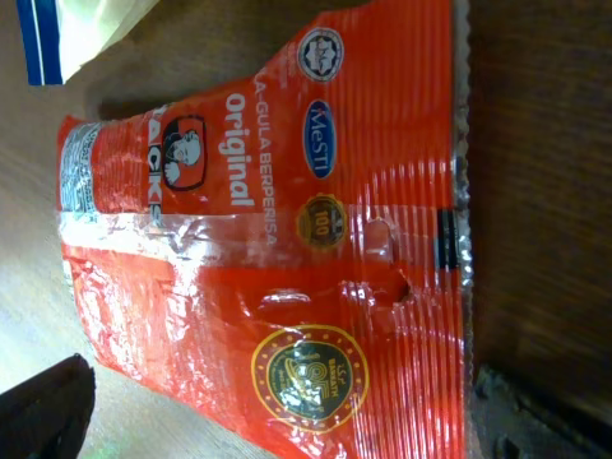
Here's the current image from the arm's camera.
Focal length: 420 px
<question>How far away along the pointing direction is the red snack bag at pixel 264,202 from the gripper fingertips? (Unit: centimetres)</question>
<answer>1.1 cm along the approach axis.</answer>
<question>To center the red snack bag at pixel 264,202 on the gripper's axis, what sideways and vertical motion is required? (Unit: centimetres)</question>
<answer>You'd move 0.4 cm to the left and 4.0 cm up.</answer>
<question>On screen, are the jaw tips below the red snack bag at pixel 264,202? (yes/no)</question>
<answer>Yes.</answer>
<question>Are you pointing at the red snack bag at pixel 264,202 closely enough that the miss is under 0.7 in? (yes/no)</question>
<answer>no</answer>
